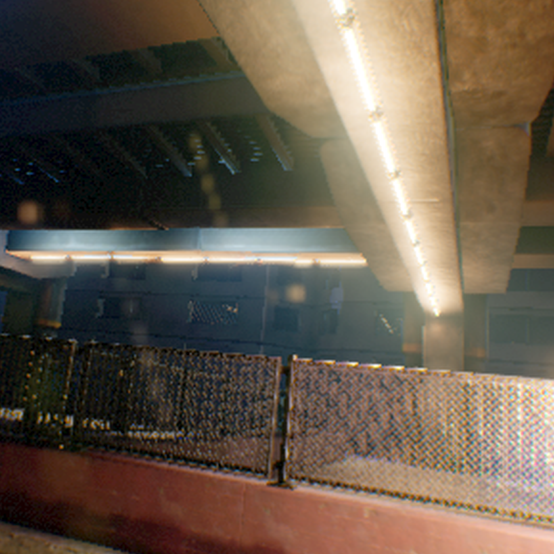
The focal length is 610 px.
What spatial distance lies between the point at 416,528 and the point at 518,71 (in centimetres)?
683

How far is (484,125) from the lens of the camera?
13.2 metres

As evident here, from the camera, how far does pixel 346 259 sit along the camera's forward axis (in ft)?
82.3

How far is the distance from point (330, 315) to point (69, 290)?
1978cm

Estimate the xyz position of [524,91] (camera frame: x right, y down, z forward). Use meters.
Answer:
(3.78, -2.94, 10.29)

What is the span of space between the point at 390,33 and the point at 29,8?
19.6 feet

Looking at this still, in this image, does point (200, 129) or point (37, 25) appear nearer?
point (37, 25)

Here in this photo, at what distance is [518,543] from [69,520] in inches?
172

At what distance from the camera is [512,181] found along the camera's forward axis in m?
14.9

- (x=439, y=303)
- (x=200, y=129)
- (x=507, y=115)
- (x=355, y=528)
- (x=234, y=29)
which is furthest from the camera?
(x=439, y=303)

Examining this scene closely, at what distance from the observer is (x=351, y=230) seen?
18127 millimetres

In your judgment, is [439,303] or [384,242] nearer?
[384,242]

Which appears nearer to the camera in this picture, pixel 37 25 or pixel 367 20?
pixel 367 20

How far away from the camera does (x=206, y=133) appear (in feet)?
57.4

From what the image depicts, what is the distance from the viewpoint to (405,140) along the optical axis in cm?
1053

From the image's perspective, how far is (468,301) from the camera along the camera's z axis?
2708 cm

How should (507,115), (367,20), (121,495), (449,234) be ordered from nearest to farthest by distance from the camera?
(121,495) → (367,20) → (507,115) → (449,234)

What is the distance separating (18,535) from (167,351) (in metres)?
2.50

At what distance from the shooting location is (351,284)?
1568 inches

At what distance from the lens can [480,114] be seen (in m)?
12.0

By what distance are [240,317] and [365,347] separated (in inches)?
327

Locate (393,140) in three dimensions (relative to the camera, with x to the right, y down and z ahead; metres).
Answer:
(1.86, -2.28, 10.55)

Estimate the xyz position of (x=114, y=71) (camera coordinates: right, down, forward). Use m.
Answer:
(-4.16, -5.20, 14.89)
